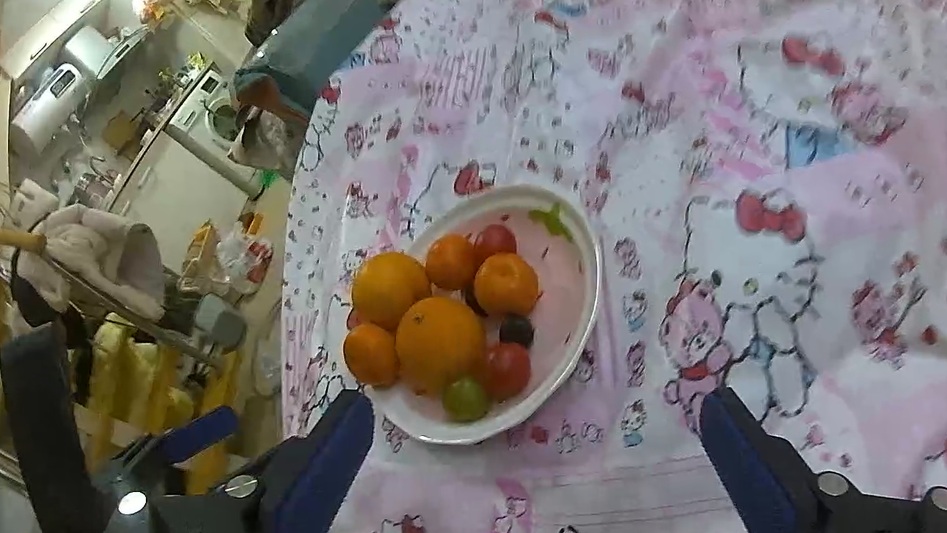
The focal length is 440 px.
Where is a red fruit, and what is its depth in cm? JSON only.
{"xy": [508, 360], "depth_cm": 26.3}
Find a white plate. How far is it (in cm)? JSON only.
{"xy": [567, 266], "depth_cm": 29.7}
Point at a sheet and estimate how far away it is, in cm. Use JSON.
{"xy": [831, 111], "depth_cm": 23.6}
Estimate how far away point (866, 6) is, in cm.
24.1
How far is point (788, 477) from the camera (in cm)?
7.0
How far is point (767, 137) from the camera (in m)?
0.256
